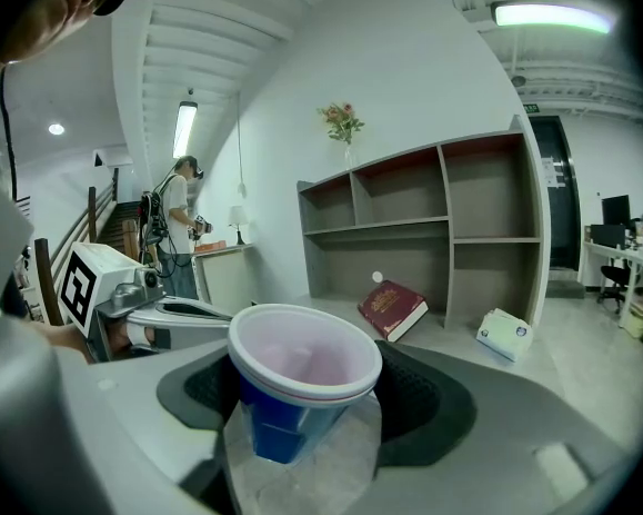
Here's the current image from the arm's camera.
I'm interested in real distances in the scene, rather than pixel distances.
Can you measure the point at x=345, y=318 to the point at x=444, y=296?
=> My estimate is 0.389 metres.
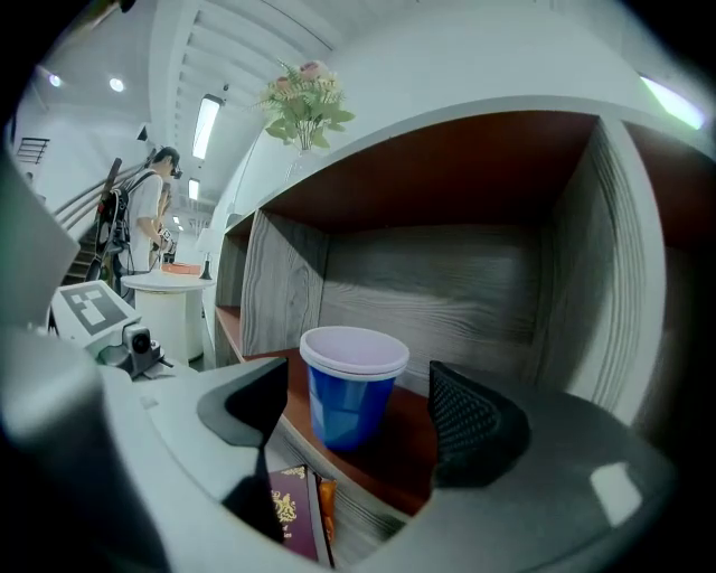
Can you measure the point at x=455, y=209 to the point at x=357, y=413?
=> My estimate is 0.183 metres.
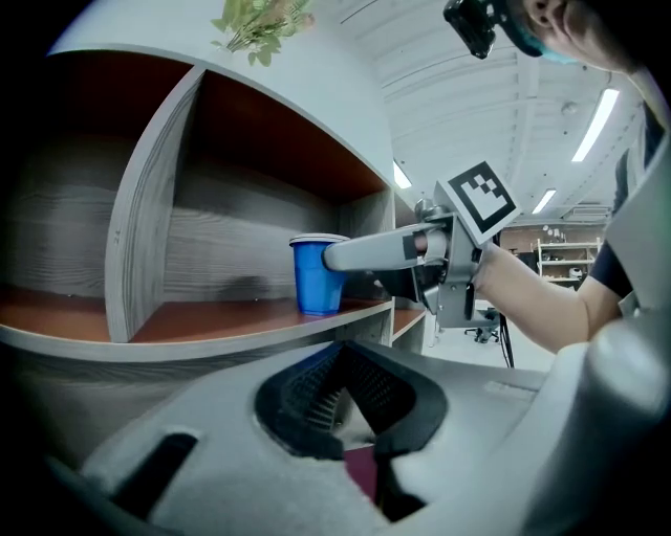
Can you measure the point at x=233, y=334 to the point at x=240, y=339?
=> My estimate is 0.007 metres.
